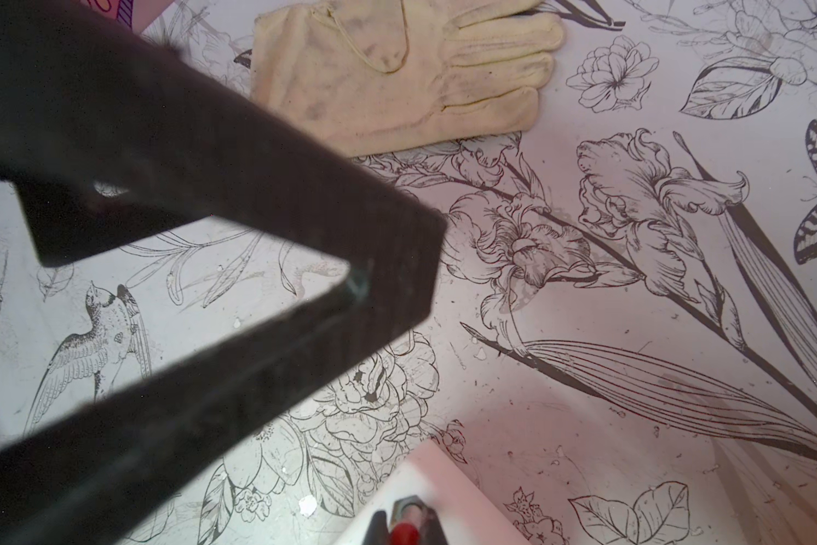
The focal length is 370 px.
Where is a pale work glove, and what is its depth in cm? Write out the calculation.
Position in the image: (387, 76)
Edge pixels: (252, 78), (548, 78)
Size in pixels = 548 − 252 = 296 px
True size ≈ 22.9 cm
Depth = focal length × true size ÷ size in pixels = 370 × 22.9 ÷ 296 = 28.6 cm
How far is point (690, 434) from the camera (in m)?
0.22
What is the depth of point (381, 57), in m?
0.29
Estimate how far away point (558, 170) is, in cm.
26.3
